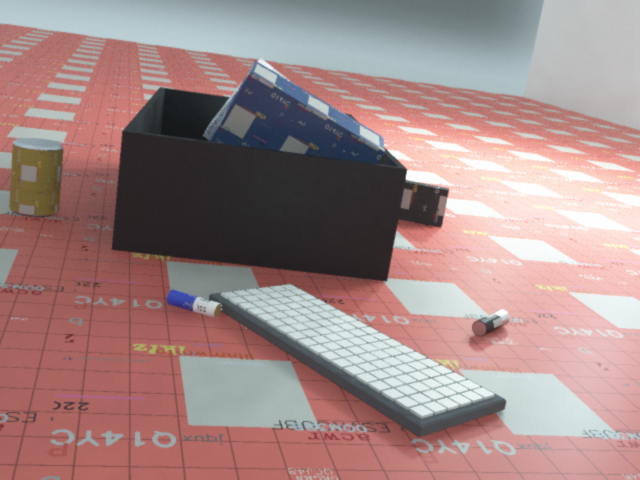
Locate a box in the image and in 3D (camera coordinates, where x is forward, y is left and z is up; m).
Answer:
[424, 203], at (1.608, -0.203, 0.071)

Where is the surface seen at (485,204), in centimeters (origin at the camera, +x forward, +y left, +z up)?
(191.2, -38.3, 8.2)

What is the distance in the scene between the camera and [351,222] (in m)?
1.190

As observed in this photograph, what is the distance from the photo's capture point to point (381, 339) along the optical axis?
0.946m

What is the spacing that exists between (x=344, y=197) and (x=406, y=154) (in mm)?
1335

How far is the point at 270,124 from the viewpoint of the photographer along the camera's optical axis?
1197 millimetres

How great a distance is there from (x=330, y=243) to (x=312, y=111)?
0.191 m

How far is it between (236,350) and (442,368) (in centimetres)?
22.4

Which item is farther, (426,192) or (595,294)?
(426,192)

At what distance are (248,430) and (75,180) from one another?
3.053 feet

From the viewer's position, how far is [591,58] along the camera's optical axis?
538.0cm

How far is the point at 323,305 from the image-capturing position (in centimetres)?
102.7

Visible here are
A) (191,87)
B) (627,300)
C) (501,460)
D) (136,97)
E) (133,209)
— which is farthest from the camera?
(191,87)

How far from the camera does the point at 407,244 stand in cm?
144.9

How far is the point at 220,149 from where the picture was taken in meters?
1.142

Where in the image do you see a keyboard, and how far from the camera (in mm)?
[361,359], 881 mm

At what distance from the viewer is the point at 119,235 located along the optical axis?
3.811 feet

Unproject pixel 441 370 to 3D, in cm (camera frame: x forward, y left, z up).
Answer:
(88.6, -13.0, -14.0)

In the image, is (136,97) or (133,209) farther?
(136,97)
